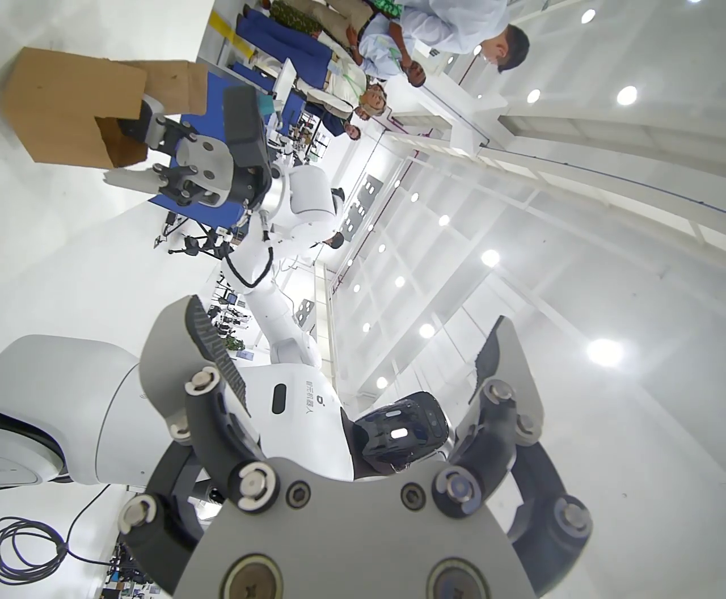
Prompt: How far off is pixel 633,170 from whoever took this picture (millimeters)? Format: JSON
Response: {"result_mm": 3365}

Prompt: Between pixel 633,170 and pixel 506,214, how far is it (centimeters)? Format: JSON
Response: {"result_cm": 216.8}

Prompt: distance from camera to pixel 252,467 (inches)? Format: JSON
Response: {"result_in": 2.4}

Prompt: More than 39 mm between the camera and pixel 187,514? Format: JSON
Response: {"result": true}

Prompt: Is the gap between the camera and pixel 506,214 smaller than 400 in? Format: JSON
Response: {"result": true}

